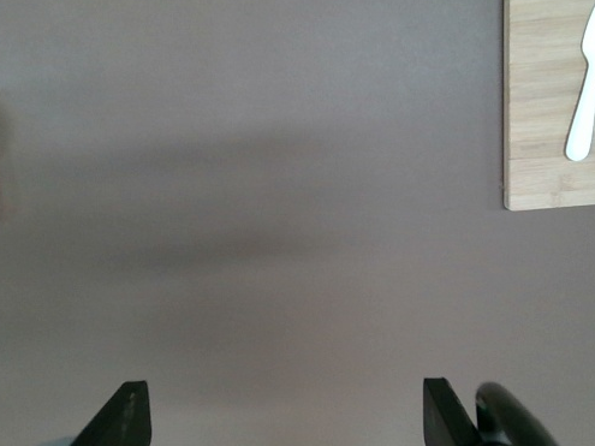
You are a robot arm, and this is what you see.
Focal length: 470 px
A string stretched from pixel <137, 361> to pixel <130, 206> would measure 19.4 cm.
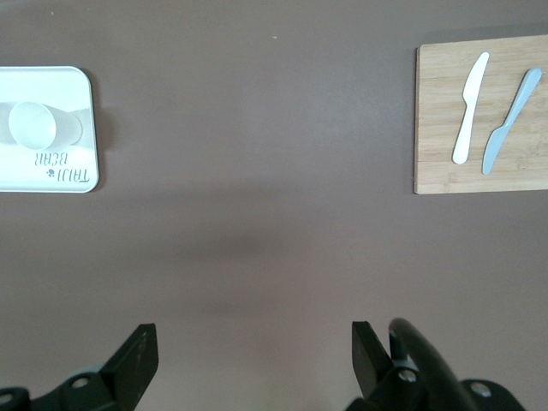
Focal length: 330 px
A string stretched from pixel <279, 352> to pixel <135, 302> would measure 29.9 cm.
